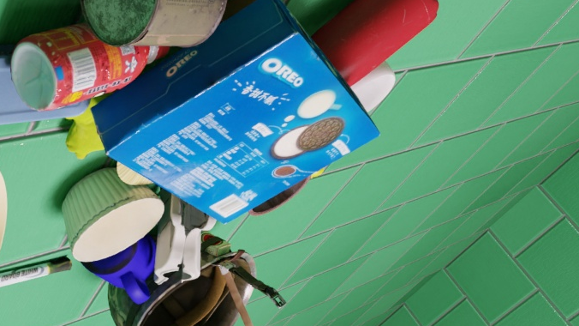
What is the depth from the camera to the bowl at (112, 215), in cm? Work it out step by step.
Edge pixels: (71, 254), (162, 201)
True span across the line of sight ≈ 11.9 cm
Span in pixels = sqrt((162 - 71)^2 + (254 - 201)^2) = 105 px
Focal length ≈ 790 px
Distance from the camera = focal length * true span / span in pixels = 790 * 11.9 / 105 = 89.5 cm
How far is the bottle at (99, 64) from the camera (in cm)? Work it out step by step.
Edge pixels: (16, 91), (168, 47)
True span across the line of sight ≈ 12.8 cm
Span in pixels = sqrt((168 - 16)^2 + (91 - 47)^2) = 158 px
Distance from the camera = focal length * true span / span in pixels = 790 * 12.8 / 158 = 64.0 cm
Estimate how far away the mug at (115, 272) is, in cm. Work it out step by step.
Edge pixels: (82, 264), (155, 264)
True span across the line of sight ≈ 9.0 cm
Span in pixels = 155 - 82 = 73 px
Distance from the camera = focal length * true span / span in pixels = 790 * 9.0 / 73 = 97.4 cm
